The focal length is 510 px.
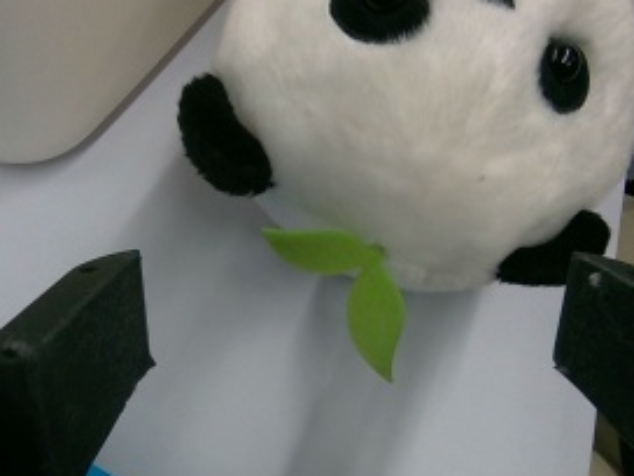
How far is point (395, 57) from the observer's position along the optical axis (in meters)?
0.123

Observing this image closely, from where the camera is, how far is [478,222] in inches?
5.27

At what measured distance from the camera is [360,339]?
0.159 metres

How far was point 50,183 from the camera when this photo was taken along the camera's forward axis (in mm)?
199

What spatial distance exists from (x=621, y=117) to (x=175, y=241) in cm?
15.4

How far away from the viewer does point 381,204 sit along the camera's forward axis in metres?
0.133

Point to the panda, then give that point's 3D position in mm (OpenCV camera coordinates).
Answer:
(432, 113), at (28, -30, 122)

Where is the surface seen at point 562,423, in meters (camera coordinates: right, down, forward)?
(0.091, 0.068, 0.187)

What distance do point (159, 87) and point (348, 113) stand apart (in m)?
0.135

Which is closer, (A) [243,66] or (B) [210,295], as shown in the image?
(A) [243,66]

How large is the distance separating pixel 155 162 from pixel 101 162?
0.070 feet

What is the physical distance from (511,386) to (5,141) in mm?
205

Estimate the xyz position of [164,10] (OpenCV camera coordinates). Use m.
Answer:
(-0.063, -0.094, 0.208)

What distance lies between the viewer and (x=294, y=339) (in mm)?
185

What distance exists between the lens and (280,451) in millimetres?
167

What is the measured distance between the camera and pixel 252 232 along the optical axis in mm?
203

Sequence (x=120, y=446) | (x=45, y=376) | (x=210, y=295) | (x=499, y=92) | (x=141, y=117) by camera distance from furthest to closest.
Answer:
(x=141, y=117)
(x=210, y=295)
(x=120, y=446)
(x=499, y=92)
(x=45, y=376)

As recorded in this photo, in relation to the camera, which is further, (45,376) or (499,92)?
(499,92)
